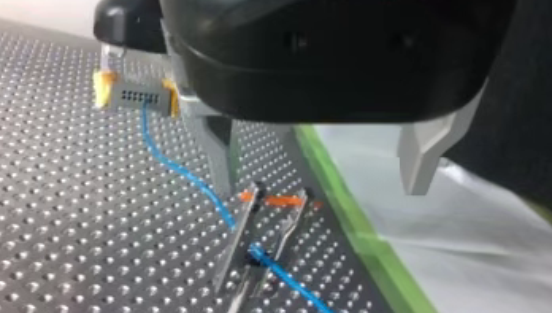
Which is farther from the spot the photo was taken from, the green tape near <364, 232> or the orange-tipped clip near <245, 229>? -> The green tape lies farther out.
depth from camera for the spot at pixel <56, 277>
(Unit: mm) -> I'd say 345 millimetres.
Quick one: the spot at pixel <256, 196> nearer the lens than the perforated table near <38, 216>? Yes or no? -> yes
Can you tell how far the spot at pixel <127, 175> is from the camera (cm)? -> About 48.2 centimetres.
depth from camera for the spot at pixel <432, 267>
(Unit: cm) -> Close to 51.7 centimetres.
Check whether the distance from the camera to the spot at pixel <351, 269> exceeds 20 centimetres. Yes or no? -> yes
